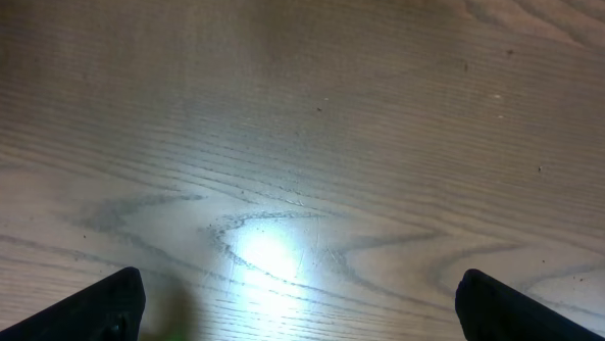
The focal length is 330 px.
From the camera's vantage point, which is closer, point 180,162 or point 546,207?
point 180,162

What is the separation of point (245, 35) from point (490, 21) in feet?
0.632

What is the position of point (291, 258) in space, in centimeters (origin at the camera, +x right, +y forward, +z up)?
(-1.0, 30.1, -8.0)

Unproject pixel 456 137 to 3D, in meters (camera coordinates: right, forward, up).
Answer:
(0.131, 0.283, 0.028)

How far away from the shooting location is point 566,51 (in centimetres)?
27.2

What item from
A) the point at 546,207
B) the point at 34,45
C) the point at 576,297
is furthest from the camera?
the point at 576,297

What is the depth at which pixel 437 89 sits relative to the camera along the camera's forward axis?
0.272m

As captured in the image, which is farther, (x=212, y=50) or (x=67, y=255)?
(x=67, y=255)

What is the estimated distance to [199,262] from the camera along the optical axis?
296mm

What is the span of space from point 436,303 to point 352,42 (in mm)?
257

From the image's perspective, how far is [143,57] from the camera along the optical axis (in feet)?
0.815

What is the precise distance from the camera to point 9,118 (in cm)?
25.2

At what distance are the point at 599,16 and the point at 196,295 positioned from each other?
0.414 m

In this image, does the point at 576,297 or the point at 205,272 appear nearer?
the point at 205,272

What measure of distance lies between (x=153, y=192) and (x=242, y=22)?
0.154 meters

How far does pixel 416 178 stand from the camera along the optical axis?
290 millimetres

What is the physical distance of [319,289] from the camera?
31.1cm

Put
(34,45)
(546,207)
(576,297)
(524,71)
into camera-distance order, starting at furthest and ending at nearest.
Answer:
(576,297) → (546,207) → (524,71) → (34,45)

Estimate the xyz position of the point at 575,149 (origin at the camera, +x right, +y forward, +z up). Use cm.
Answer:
(24.3, 29.5, 1.9)

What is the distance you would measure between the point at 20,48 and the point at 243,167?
0.608 ft

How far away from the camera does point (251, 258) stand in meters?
0.298

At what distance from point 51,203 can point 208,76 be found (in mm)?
171

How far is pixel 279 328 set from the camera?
320mm
